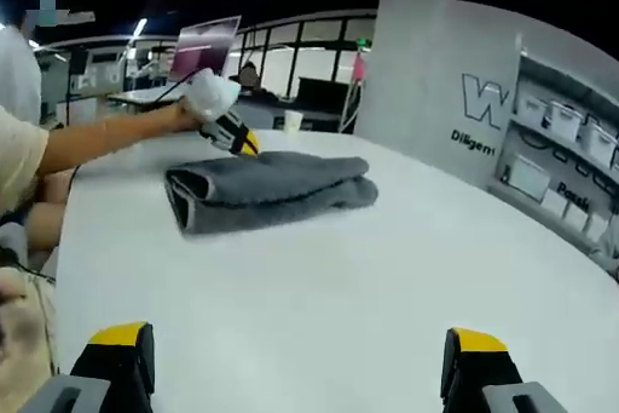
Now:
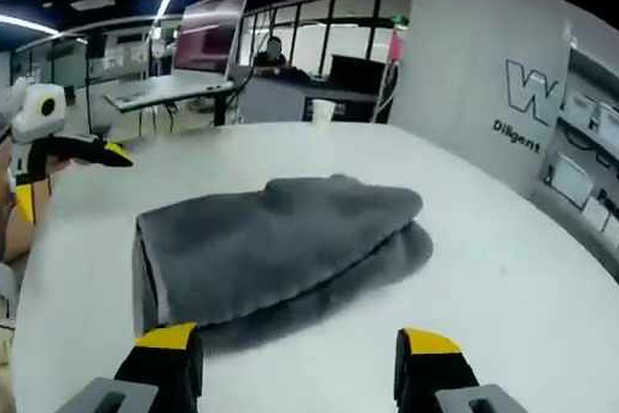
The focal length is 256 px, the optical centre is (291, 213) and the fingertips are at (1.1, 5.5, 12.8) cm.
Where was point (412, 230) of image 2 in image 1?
[362, 182]
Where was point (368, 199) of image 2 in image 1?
[327, 162]
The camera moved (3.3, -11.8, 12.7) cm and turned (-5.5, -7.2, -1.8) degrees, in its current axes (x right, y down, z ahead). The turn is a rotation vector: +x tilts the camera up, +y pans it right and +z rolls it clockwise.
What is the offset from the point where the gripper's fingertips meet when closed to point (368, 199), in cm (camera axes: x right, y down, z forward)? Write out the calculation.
Same point in image 1: (327, 162)
Lens distortion: small
Corrected for the turn = (327, 162) rotated by (5.5, 7.2, 1.8) degrees = (364, 136)
Disparity in y = 136 - 199 = -63 px
Pixels from centre = 136 - 213 = -77 px
Depth = (focal length * move down - pixels from centre * move ahead) / disparity = (256 * (-11.8) - (-77) * 12.7) / (-63) = (-3020.8 - (-977.9)) / (-63) = -2042.9 / (-63) = 32.4 cm
Right of the camera: about 10.0 cm
Down from the camera: about -1.9 cm
Offset = (right, down, depth) - fingertips = (10.0, -1.9, 32.4) - (1.1, 5.5, 12.8) = (8.9, -7.4, 19.6) cm
Would closing now pinch that exact spot? no
